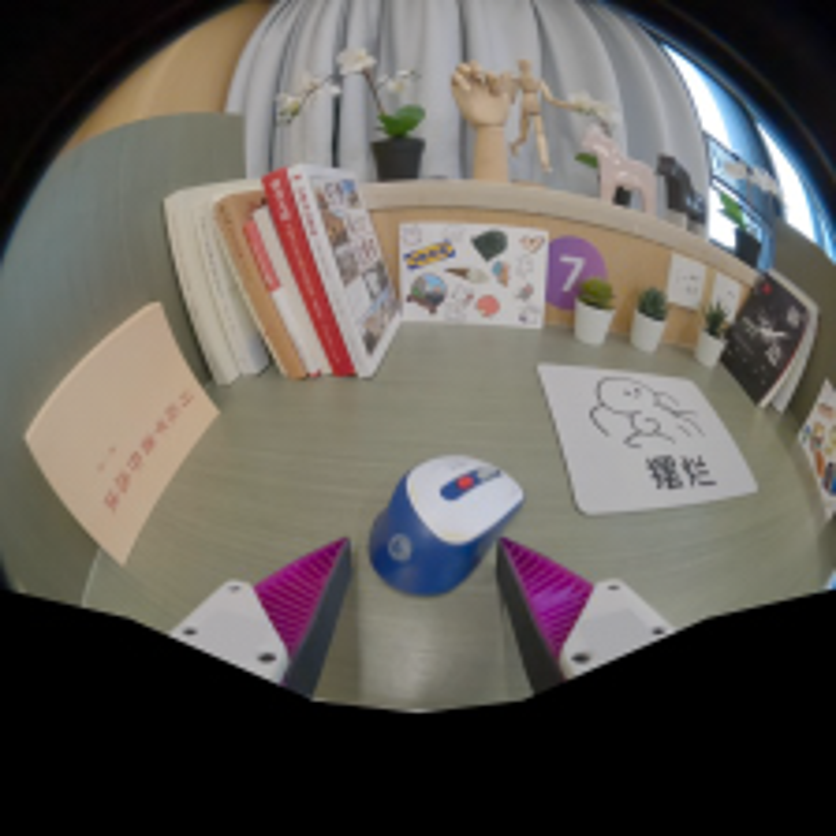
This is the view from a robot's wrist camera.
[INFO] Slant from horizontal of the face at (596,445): 0 degrees
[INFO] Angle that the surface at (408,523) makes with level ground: 31 degrees
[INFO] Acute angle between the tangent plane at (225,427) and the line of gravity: 90 degrees
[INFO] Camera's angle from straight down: 50 degrees
